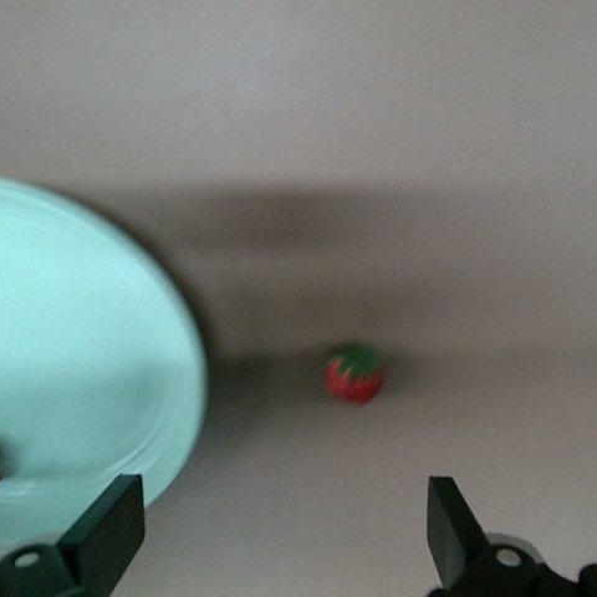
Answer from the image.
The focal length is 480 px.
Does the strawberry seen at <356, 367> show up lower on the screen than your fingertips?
no

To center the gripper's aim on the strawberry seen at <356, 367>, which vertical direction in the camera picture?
up

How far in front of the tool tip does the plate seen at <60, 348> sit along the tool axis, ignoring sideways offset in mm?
about 90 mm

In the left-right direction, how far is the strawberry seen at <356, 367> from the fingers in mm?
right by 31 mm

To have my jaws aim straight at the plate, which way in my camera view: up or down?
up

